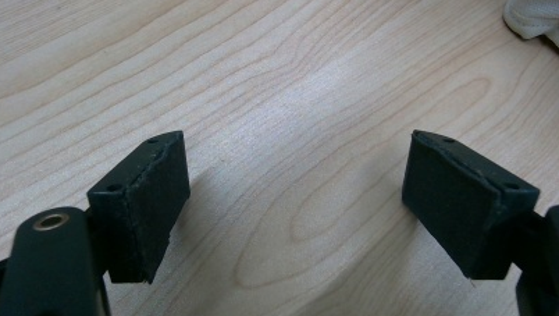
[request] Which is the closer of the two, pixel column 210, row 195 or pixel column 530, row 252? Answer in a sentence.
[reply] Pixel column 530, row 252 is in front.
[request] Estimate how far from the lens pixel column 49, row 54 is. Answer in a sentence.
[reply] It's roughly 12.7 centimeters from the lens.
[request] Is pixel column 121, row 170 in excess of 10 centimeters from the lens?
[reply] no
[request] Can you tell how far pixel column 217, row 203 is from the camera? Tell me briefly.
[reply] Depth: 10.2 centimeters.
